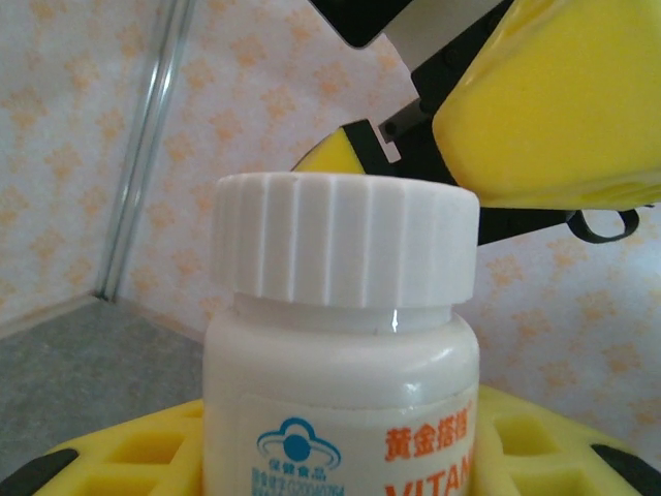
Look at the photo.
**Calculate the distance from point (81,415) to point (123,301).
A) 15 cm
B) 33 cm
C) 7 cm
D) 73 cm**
B)

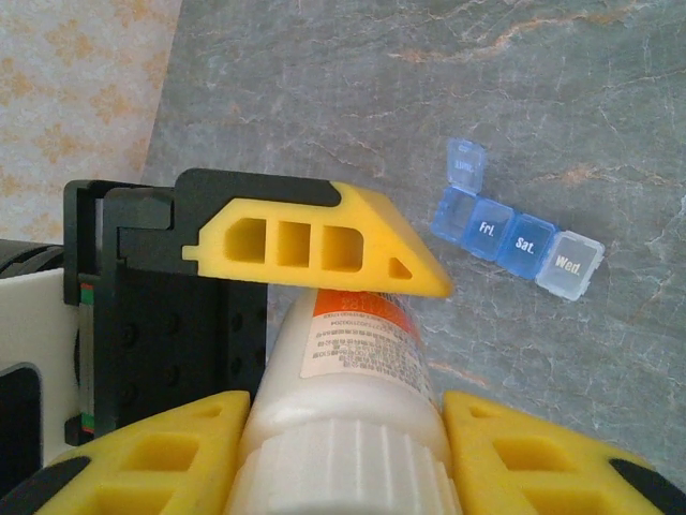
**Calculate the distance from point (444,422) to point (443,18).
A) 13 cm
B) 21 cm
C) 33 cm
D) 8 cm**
C)

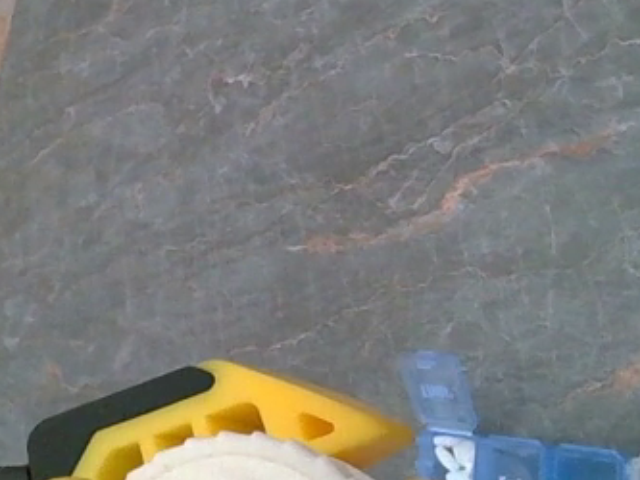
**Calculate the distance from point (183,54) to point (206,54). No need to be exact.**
2 cm

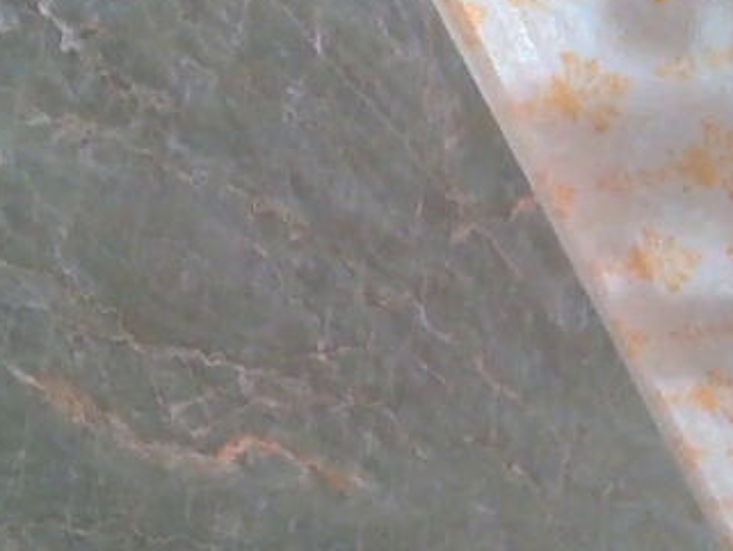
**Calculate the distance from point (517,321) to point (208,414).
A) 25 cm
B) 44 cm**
A)

